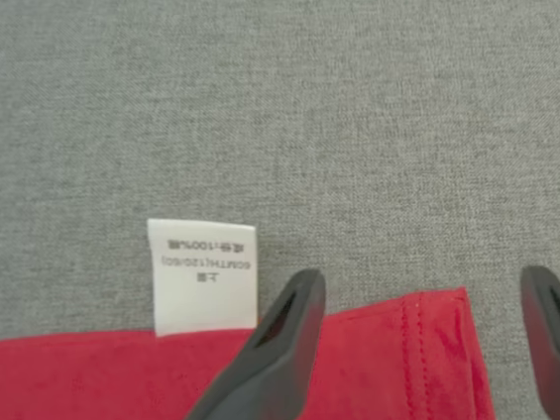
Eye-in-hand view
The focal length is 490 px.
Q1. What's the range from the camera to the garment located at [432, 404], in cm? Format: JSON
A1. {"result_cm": 12.3}

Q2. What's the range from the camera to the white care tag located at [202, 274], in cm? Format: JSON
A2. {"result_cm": 13.8}

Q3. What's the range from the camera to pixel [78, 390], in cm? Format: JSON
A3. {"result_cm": 14.0}

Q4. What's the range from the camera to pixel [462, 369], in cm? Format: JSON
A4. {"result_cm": 12.4}

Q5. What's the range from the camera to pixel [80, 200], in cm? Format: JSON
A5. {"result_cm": 16.7}

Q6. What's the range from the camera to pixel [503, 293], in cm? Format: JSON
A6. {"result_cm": 13.6}

